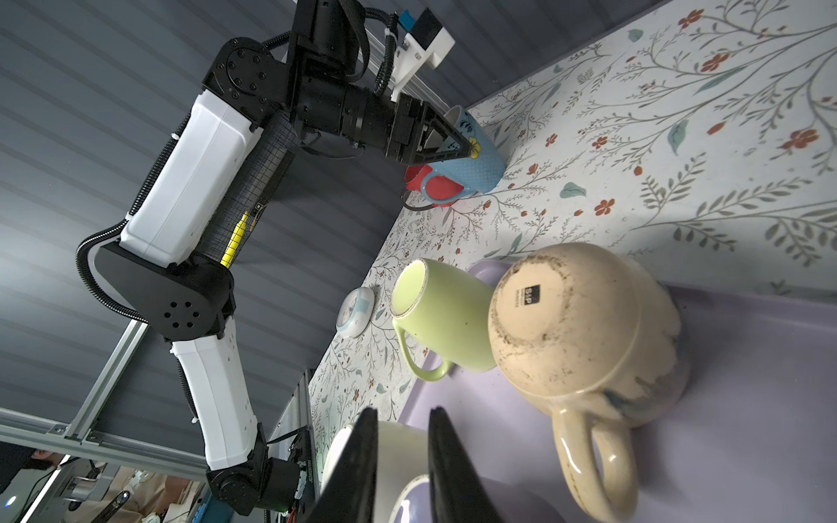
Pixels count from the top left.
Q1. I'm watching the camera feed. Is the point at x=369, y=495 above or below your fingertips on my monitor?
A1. In the photo, the point at x=369, y=495 is below the fingertips.

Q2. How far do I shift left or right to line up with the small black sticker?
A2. Looks like 7.7 cm right.

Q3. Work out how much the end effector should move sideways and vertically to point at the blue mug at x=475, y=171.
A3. 10.4 cm right and 0.2 cm up should do it.

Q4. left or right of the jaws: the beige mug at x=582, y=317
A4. I'd say right.

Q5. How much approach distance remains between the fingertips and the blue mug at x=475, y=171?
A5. 34.7 cm forward.

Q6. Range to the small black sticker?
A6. The camera is 16.9 cm from the small black sticker.

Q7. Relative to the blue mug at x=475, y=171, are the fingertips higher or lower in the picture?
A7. In the picture, the fingertips appear lower than the blue mug at x=475, y=171.

